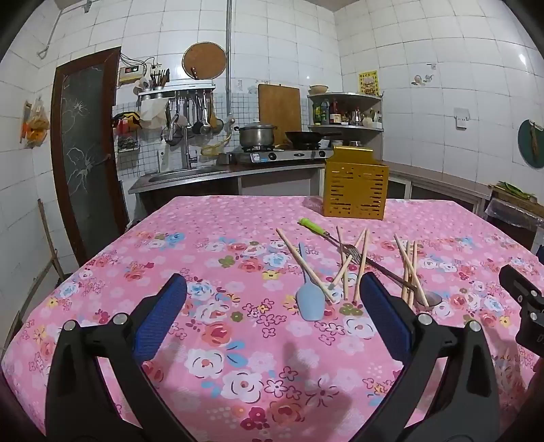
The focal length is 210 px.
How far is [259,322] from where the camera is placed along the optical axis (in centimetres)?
20.4

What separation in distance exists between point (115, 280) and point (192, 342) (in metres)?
0.177

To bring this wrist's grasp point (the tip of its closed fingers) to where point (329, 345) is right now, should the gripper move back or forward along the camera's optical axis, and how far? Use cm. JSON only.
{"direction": "forward", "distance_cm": 4.0}

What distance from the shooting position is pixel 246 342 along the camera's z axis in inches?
7.04

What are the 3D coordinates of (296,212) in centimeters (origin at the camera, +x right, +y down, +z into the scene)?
(6.1, -1.1, 51.7)

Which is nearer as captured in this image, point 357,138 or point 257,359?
point 257,359

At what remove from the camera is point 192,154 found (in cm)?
139.8

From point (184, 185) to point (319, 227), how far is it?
0.925 meters

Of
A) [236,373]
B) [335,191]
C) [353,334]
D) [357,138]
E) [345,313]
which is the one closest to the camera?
[236,373]

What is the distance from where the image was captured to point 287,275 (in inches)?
11.15

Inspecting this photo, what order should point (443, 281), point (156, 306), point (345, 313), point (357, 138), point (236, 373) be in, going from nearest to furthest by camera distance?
point (156, 306)
point (236, 373)
point (345, 313)
point (443, 281)
point (357, 138)

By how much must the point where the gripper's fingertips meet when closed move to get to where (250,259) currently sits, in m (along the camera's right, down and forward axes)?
(-0.033, 0.032, 0.191)

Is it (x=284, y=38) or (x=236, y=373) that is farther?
(x=284, y=38)

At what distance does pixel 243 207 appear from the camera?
55.8cm

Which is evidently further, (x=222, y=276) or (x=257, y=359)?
(x=222, y=276)

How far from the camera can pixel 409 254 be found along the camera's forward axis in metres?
0.306

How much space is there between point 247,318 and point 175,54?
1846 millimetres

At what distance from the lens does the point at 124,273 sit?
0.265 meters

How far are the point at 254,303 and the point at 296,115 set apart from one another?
1.933 meters

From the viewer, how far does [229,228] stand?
16.83 inches

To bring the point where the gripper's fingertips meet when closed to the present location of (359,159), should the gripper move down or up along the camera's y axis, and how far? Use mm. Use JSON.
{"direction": "up", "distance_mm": 183}

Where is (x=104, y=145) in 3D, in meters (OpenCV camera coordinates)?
(-1.270, -0.544, 1.155)

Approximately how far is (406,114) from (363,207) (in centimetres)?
168.0

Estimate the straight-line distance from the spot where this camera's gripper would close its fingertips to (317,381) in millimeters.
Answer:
112

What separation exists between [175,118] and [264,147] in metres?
0.634

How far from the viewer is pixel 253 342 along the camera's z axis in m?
0.178

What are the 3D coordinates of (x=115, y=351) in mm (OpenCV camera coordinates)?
(-52, 45, 44)
